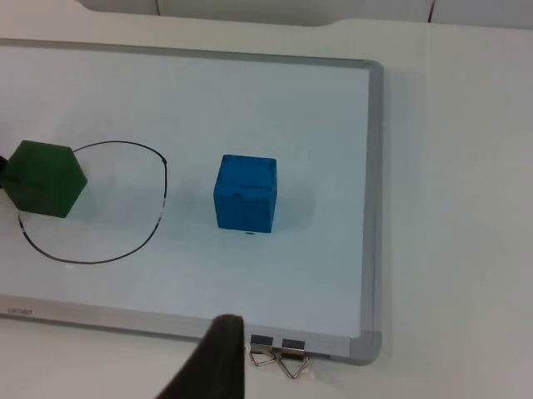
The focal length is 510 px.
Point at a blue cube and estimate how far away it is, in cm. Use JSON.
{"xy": [245, 194], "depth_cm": 43.0}
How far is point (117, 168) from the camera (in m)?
0.525
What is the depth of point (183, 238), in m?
0.464
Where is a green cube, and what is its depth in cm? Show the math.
Position in the image: (43, 180)
Edges: (37, 213), (49, 143)
Span in pixels = √((49 - 37)² + (213 - 143)²) = 71 px
Actual span ≈ 6.6 cm
Distance = focal length · actual span / span in pixels = 510 · 6.6 / 71 = 47.4 cm
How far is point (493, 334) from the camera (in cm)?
40.0
